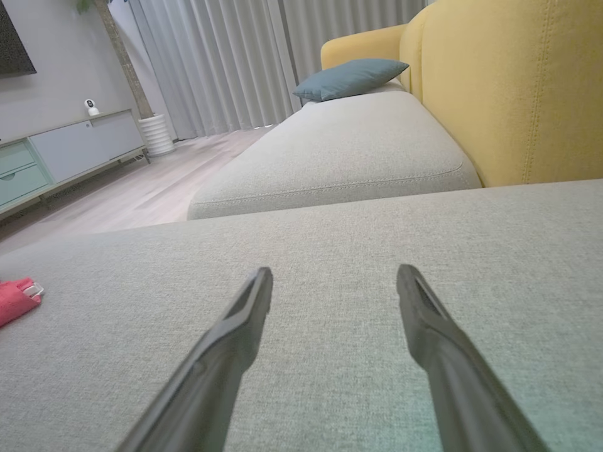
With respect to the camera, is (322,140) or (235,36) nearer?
(322,140)

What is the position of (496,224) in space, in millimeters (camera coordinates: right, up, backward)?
(156, 2, -234)

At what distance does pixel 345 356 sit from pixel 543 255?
0.484 feet

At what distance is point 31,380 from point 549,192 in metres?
0.44

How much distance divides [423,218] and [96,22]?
4.00 meters

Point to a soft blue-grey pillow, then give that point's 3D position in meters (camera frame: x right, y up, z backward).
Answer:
(351, 75), at (0.244, 0.728, -1.540)

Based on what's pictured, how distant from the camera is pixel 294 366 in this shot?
0.506 feet

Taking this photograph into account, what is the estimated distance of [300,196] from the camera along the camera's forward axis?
55.0cm

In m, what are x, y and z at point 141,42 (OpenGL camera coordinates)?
(-1.781, 2.052, -3.737)

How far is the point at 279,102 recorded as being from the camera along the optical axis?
12.126 ft

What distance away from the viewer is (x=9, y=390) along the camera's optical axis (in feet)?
0.63

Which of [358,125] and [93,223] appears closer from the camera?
[358,125]

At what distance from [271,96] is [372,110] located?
2.99 m

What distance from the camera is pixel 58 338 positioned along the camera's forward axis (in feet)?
0.74

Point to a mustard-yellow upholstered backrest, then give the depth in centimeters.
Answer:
(556, 81), 35.4 centimeters

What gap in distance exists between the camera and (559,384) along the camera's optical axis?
11.4cm

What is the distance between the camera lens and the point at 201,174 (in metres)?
2.28

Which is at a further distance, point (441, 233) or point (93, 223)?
point (93, 223)

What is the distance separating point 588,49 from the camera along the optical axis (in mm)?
326
